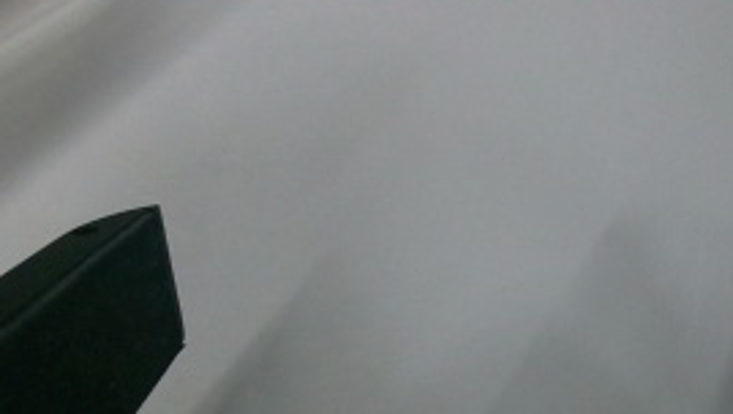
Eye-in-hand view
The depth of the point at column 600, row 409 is 10.8 cm.
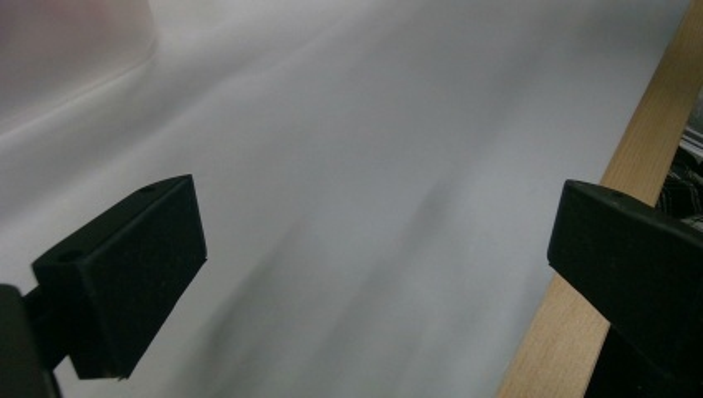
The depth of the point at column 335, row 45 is 19.2 cm.
